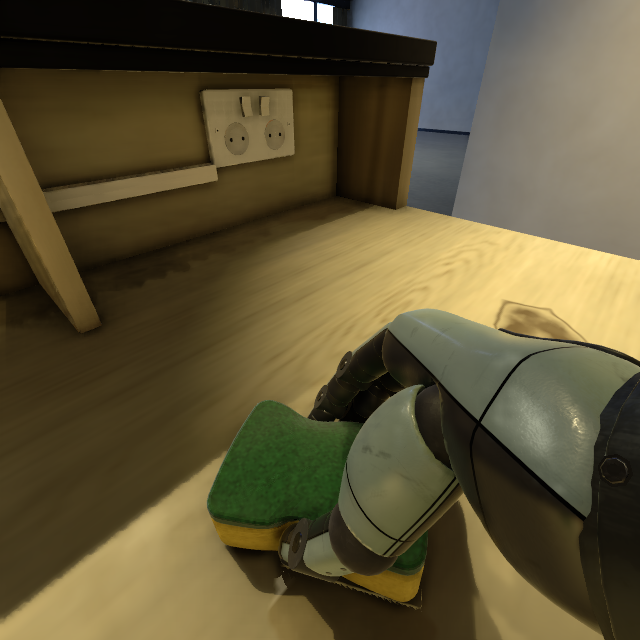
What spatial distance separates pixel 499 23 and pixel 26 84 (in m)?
1.584

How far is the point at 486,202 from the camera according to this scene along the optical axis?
152.8 centimetres

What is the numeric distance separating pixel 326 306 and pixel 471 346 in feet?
0.813

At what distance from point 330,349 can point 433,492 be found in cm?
19.5

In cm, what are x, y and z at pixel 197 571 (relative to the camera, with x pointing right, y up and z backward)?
(-5.4, -11.1, -15.0)

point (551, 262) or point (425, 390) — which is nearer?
point (425, 390)

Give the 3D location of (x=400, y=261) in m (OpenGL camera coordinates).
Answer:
(0.098, 0.071, -0.412)

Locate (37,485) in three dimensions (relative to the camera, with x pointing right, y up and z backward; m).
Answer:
(-0.151, -0.089, -0.182)

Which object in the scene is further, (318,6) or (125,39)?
(318,6)

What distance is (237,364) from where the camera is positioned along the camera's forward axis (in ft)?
0.854

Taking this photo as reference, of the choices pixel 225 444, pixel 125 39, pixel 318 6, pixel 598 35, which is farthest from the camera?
pixel 318 6

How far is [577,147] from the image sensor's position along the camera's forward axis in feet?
4.066

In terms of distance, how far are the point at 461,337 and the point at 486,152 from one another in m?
1.674

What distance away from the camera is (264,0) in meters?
7.582

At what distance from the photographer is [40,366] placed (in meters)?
0.258

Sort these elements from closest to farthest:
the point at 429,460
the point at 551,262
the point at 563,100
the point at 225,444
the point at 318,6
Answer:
1. the point at 429,460
2. the point at 225,444
3. the point at 551,262
4. the point at 563,100
5. the point at 318,6

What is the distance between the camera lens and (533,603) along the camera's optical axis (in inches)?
5.54

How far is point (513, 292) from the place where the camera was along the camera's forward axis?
1.152ft

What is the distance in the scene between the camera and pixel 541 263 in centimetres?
40.8

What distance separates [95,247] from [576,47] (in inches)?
62.18

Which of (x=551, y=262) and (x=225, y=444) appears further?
(x=551, y=262)

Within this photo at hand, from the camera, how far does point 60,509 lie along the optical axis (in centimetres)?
17.1

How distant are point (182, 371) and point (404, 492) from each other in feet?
0.690
